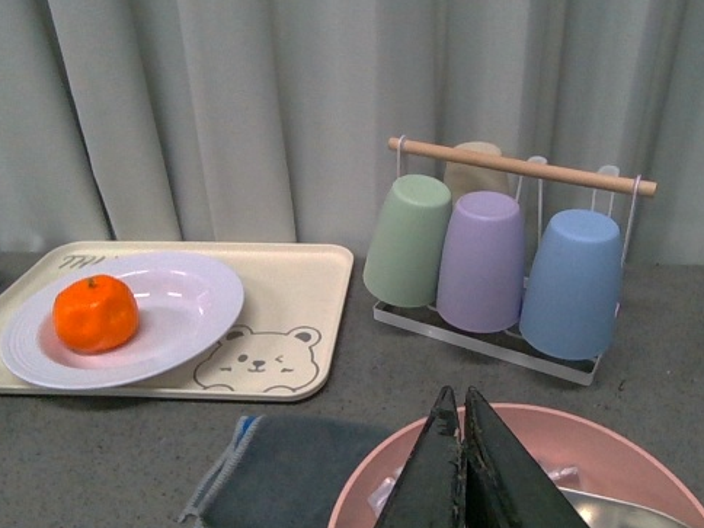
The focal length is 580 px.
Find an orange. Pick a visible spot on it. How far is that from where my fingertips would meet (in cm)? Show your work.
Where the fingertips would meet: pixel (441, 401), depth: about 10.0 cm
Orange: pixel (96, 316), depth: about 53.5 cm
Ahead = object depth - fingertip depth = 53.5 - 10.0 = 43.5 cm
Right of the fingertips: about -28.6 cm
Down from the fingertips: about 1.9 cm
Distance = sqrt(ahead^2 + right^2 + down^2) = sqrt(43.5^2 + (-28.6)^2 + 1.9^2) = 52.1 cm
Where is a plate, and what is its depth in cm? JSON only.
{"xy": [186, 293], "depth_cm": 64.3}
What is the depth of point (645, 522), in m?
0.288
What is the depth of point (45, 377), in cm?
48.5
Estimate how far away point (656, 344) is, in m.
0.577
